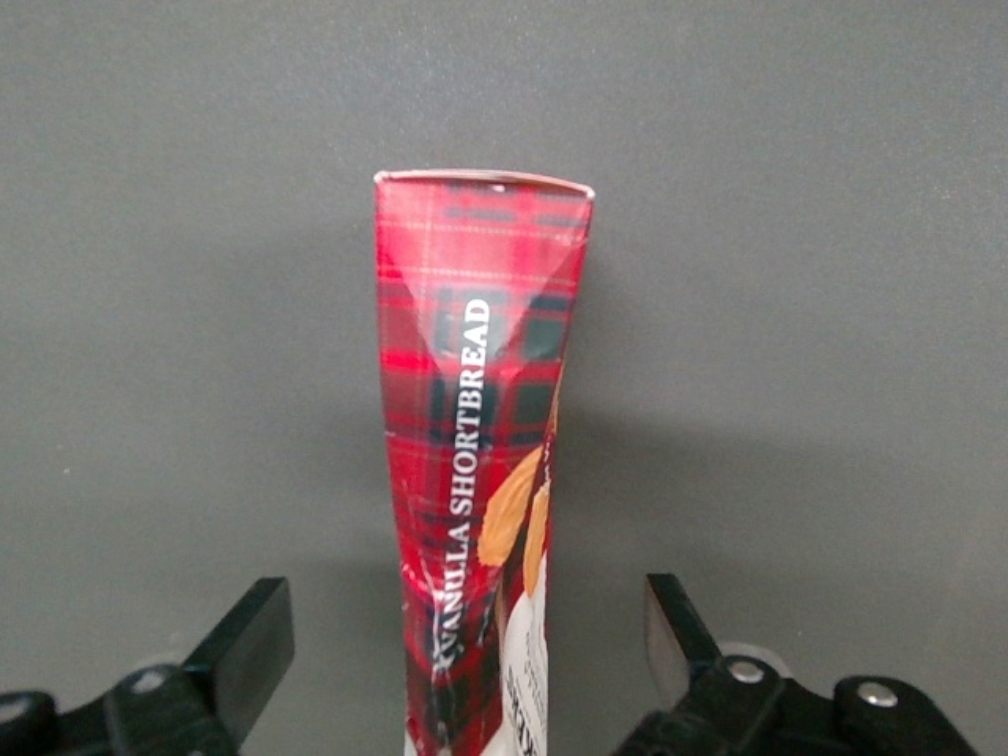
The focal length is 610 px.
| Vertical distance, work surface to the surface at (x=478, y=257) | 10.6 centimeters. |
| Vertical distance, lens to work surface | 22.0 centimeters. |
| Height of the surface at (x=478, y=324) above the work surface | 10.8 centimeters. |
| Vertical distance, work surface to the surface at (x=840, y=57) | 0.0 centimeters. |
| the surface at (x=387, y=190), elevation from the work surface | 10.2 centimeters. |
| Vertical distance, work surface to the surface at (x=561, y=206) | 10.2 centimeters. |
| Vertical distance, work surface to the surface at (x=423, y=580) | 11.0 centimeters. |
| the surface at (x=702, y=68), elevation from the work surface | 0.0 centimeters. |
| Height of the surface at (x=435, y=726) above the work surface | 11.1 centimeters. |
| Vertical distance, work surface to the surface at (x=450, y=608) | 11.1 centimeters. |
